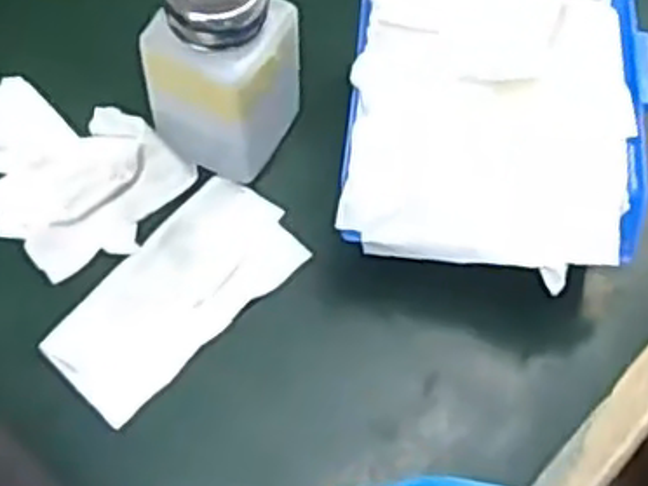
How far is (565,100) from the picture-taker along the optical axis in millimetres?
413

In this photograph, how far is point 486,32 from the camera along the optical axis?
1.363 feet

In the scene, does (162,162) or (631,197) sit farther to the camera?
(162,162)

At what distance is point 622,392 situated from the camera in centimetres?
43.1

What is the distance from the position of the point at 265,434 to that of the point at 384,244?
0.292 feet

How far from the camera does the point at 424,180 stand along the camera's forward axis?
0.415 meters

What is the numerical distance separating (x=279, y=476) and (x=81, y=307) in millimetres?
112

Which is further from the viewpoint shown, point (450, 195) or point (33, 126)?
point (33, 126)

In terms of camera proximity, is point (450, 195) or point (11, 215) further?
point (11, 215)

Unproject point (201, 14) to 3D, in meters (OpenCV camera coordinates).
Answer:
(-0.048, -0.089, 0.401)

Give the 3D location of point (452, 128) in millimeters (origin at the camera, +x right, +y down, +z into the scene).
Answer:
(52, -46, 413)

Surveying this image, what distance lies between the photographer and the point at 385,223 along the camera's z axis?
1.364ft

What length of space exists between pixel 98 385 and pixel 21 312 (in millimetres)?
46

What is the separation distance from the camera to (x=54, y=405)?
420 mm

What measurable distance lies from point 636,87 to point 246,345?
0.641ft

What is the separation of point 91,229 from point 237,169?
2.67 inches

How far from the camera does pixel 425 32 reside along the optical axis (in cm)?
40.7

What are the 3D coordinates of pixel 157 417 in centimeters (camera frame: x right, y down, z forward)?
(-6.6, 6.9, 42.3)

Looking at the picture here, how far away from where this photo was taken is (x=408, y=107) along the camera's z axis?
41.2 centimetres

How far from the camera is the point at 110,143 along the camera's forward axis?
471mm

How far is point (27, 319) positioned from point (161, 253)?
61mm
